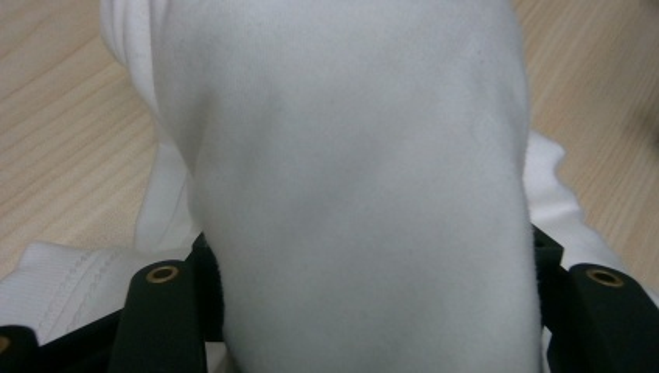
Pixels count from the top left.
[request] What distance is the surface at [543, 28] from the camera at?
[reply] The depth is 173 millimetres.
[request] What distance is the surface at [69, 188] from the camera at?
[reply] The depth is 117 millimetres.
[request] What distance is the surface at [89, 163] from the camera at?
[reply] The depth is 121 millimetres.
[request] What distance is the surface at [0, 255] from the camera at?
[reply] The depth is 107 millimetres.
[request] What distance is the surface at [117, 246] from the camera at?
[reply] The depth is 110 millimetres.
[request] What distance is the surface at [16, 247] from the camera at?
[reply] The depth is 108 millimetres.
